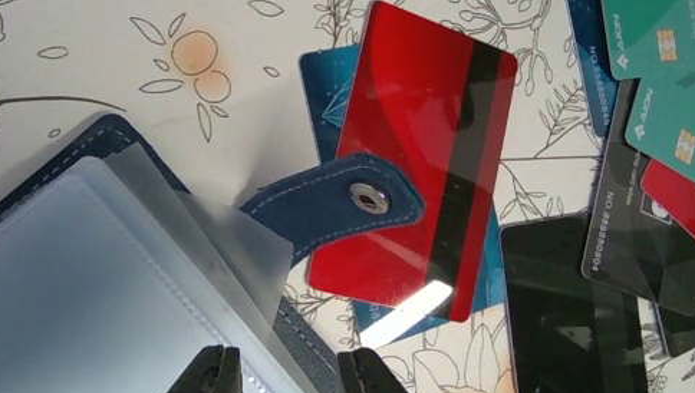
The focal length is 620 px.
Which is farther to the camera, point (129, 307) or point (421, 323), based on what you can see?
point (421, 323)

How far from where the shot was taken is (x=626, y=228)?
221mm

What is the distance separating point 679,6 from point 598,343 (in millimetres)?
123

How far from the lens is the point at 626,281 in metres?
0.221

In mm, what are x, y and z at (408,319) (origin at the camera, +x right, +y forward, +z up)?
(17, 186, -35)

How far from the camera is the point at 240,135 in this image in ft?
0.537

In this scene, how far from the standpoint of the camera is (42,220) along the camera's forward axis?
13.2 cm

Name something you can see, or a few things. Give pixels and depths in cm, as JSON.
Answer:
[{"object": "black card", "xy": [573, 346], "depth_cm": 21.2}, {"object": "red card", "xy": [422, 159], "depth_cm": 18.7}]

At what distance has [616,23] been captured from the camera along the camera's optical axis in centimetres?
21.9

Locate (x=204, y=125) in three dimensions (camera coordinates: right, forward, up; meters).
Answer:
(-0.038, 0.159, 0.019)

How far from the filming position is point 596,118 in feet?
0.715

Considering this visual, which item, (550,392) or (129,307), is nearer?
(129,307)

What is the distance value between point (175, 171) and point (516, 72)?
4.43 inches

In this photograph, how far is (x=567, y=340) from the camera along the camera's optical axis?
21.1 cm

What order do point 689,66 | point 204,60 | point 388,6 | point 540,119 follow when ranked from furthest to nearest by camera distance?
point 689,66 → point 540,119 → point 388,6 → point 204,60

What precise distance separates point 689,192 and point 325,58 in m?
0.146

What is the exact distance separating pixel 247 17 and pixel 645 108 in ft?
0.473

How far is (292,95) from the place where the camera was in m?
0.170
